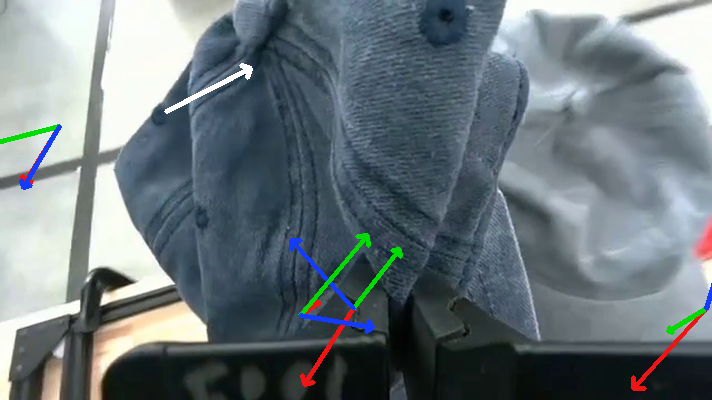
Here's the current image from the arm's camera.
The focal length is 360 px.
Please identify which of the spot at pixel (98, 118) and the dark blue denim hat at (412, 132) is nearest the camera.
the dark blue denim hat at (412, 132)
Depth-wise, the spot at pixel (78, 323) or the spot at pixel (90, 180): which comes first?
the spot at pixel (78, 323)
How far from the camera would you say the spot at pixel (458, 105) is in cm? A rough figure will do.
8 cm
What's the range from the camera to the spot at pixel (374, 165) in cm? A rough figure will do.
8 cm
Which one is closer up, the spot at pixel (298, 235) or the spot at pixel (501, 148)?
the spot at pixel (501, 148)
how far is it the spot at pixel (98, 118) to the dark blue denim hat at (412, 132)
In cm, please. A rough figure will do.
210 cm
